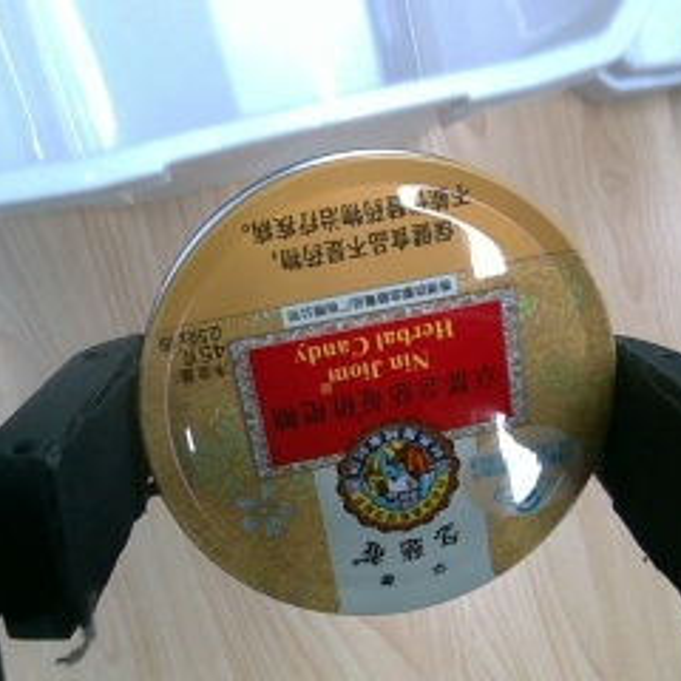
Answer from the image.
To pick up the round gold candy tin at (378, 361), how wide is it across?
roughly 0.067 meters
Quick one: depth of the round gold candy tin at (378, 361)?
It's roughly 0.084 meters from the lens.
